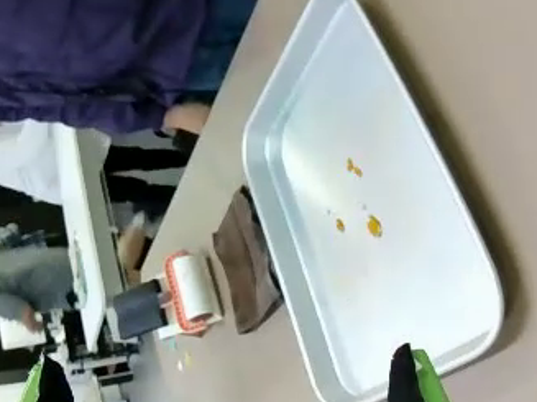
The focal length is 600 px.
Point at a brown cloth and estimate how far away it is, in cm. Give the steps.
Position in the image: (240, 243)
Edge pixels: (229, 205), (262, 322)
Span in the image = √((262 - 229)² + (322 - 205)²) = 122 px
Physical span ≈ 16.9 cm
Depth = focal length · physical span / span in the image = 600 · 16.9 / 122 = 83.1 cm
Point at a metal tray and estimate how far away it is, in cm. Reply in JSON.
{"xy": [339, 148], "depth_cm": 58.7}
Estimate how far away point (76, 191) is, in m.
2.431
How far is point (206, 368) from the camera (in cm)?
104.4
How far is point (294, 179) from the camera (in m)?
0.677
